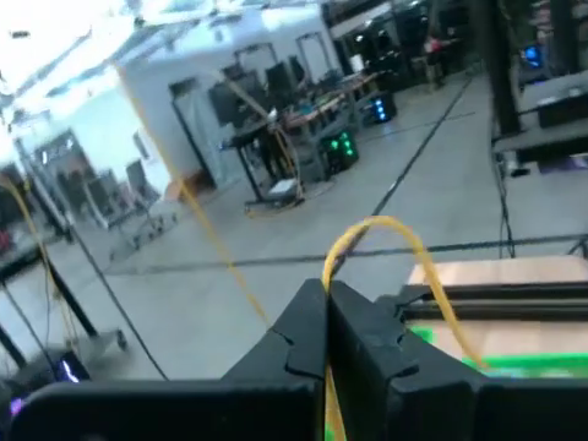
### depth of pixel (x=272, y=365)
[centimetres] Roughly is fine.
6 cm

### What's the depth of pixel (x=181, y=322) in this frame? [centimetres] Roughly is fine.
287 cm

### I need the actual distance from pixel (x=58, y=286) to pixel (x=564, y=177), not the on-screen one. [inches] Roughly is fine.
139 in

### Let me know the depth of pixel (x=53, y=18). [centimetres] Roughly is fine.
420 cm

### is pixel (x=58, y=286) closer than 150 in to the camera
yes

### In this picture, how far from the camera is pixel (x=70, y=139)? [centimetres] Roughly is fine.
479 cm

